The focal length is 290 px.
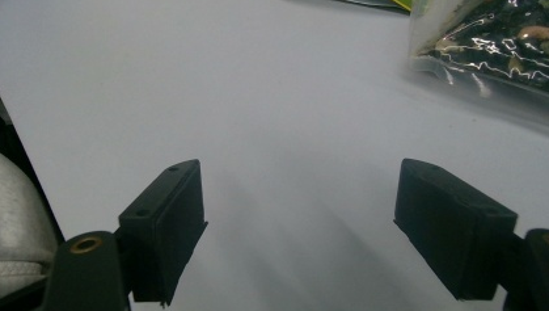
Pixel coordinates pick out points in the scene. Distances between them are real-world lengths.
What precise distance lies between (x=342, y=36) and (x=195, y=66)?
4.01 inches

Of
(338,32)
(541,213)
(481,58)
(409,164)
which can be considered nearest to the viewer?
(409,164)

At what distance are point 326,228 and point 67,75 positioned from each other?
20.8cm

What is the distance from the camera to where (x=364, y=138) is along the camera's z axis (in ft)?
0.485

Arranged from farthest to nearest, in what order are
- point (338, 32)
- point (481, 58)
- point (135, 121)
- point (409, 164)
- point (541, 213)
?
point (338, 32) > point (135, 121) > point (481, 58) > point (541, 213) > point (409, 164)

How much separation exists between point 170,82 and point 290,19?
9.8cm

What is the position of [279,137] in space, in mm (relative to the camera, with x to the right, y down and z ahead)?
(3, -10, 153)

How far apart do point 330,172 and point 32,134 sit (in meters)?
0.182

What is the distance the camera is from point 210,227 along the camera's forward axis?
0.427 feet

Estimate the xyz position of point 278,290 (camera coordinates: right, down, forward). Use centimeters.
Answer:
(0.2, 5.4, 11.3)

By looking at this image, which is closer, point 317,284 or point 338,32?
point 317,284

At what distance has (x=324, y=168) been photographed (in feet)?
0.461

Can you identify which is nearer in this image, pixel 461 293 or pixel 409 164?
pixel 461 293

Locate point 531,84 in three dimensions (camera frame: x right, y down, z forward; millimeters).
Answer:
(124, -34, 137)

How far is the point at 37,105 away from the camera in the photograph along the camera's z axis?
18.8 centimetres

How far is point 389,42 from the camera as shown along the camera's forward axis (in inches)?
7.31

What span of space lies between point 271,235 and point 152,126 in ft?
0.319

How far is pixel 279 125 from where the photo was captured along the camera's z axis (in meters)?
0.158

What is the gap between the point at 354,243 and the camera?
0.120 meters

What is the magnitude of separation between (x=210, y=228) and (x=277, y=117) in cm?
7.0

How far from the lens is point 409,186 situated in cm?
9.0

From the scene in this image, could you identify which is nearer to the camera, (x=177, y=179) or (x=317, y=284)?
(x=177, y=179)

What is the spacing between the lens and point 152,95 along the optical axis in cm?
18.2
